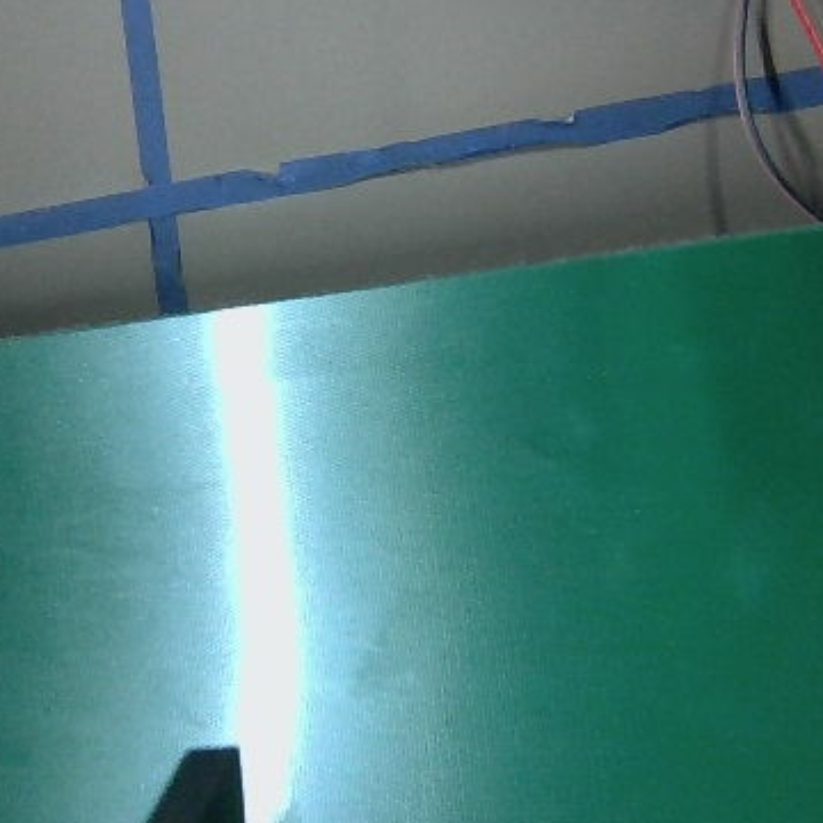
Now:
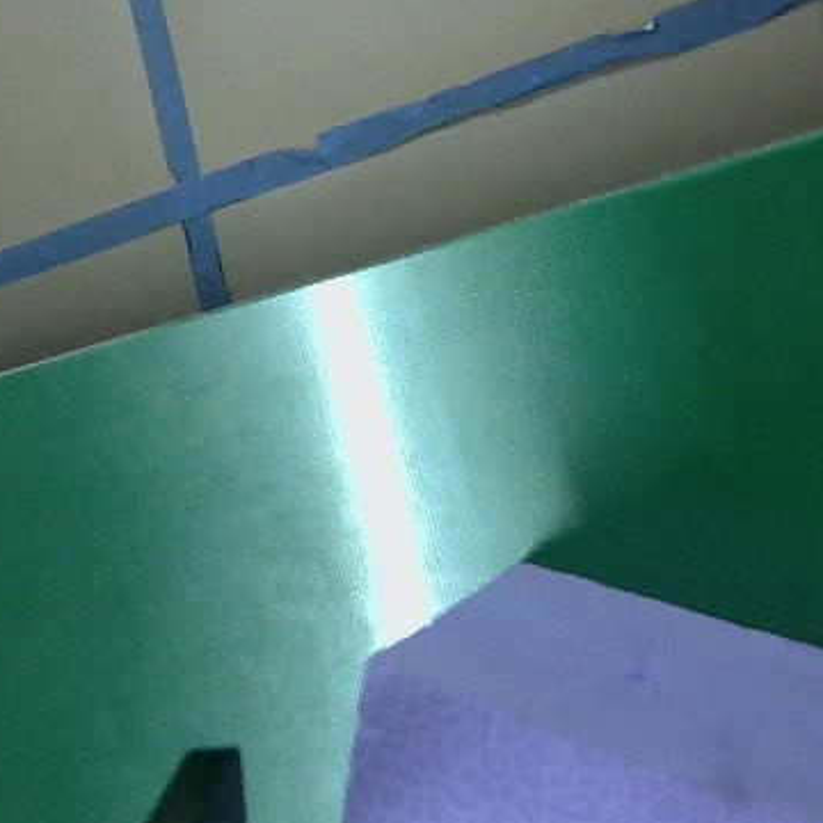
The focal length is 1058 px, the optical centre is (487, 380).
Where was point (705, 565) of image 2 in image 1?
[563, 563]
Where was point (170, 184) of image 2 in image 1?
[141, 185]
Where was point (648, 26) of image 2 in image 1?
[569, 119]
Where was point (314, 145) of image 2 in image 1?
[276, 171]
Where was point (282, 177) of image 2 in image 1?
[244, 195]
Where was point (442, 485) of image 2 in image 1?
[366, 481]
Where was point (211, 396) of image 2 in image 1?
[181, 387]
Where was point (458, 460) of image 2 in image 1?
[381, 462]
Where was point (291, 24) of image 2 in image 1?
[267, 65]
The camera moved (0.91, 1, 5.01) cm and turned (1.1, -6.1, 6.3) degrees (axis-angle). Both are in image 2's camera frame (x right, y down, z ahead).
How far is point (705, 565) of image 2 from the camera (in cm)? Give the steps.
Match in image 1: (563, 563)
Lens distortion: small
Corrected for the turn = (563, 563) rotated by (-1.1, 6.1, -6.3) degrees = (699, 571)
Parallax in x = 699 − 705 = -6 px, too small to triangulate
Estimated depth ≈ 17.6 cm
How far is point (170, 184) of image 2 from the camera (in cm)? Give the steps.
Match in image 1: (141, 185)
Lens distortion: small
Corrected for the turn = (141, 185) rotated by (-1.1, 6.1, -6.3) degrees = (245, 243)
Parallax in x = 245 − 170 = 75 px
Pixels from centre = 245 − 487 = -242 px
Depth = (focal length × move right − pixels from centre × move ahead) / parallax = (1058 × 0.91 − (-242) × 5.01) / 75 = (962.78 − (-1212.42)) / 75 = 2175.2 / 75 = 29.0 cm
